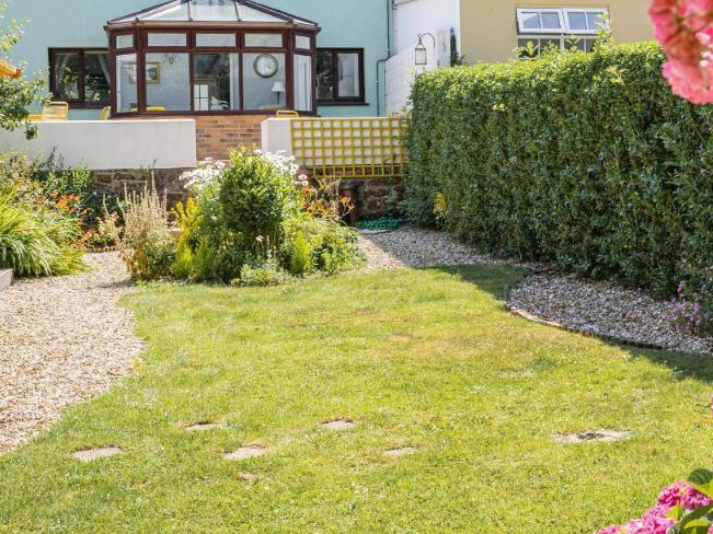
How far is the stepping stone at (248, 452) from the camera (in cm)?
559.8
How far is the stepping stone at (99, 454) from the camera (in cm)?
564.5
